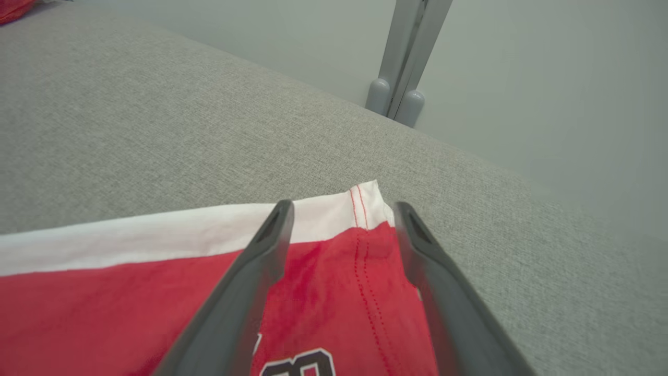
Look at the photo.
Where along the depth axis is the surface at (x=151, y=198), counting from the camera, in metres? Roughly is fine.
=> Estimated at 0.15 m.
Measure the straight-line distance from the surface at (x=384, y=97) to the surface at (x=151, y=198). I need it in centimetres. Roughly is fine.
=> Straight line: 45 cm.
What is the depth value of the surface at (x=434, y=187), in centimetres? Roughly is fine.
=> Close to 19 cm.
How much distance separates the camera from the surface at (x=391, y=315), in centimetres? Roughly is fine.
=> 12 cm, roughly.
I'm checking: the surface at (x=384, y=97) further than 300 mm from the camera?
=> yes
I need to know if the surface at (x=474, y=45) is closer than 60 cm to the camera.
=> yes
